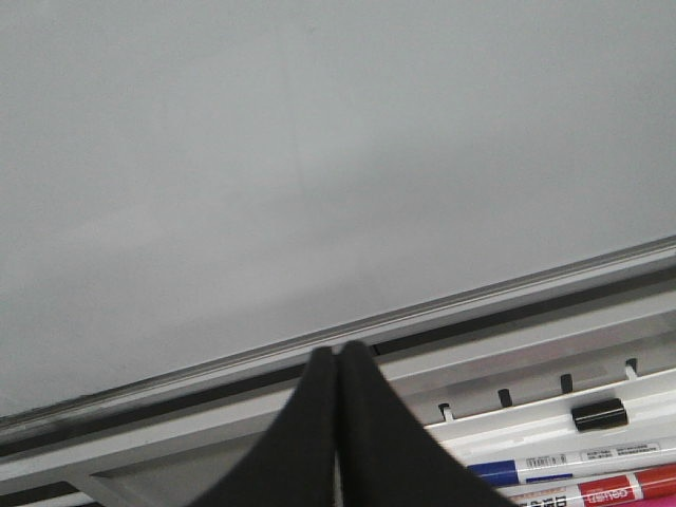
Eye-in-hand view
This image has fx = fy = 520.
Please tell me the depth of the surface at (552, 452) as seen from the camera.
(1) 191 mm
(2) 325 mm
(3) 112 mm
2
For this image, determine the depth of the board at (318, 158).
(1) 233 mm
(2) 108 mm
1
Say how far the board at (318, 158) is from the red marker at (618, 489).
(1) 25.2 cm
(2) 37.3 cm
1
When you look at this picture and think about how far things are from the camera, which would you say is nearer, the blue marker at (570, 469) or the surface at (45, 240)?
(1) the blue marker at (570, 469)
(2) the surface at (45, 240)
2
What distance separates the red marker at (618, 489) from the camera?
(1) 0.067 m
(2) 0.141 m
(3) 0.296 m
3
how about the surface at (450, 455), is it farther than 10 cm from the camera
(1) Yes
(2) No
2
